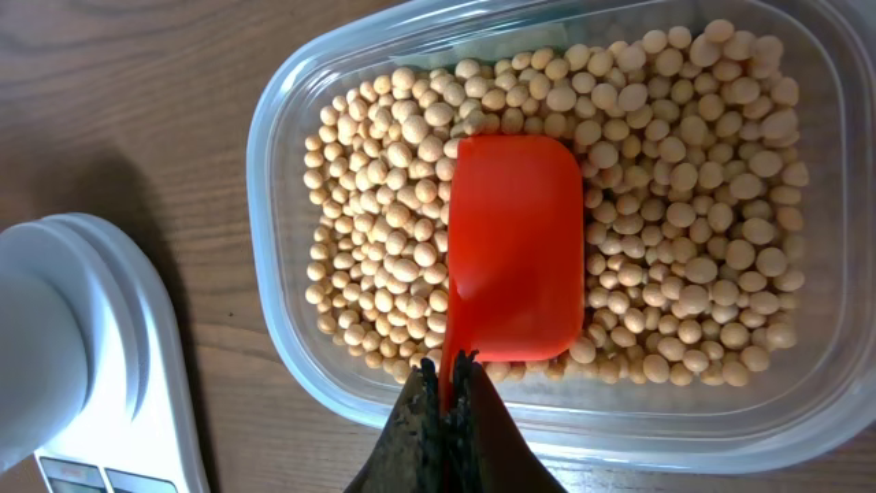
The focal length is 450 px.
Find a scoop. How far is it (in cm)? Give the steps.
Location: (515, 251)
Opposite edges: (510, 360), (524, 136)
Size in the image = √((524 - 510)² + (360 - 136)²) = 224 px
True size ≈ 5.8 cm
Depth = focal length × true size / size in the image = 450 × 5.8 / 224 = 11.7 cm
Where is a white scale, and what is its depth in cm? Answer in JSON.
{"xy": [123, 451], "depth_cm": 26.9}
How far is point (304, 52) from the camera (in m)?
0.125
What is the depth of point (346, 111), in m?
0.140
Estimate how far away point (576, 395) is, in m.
0.121
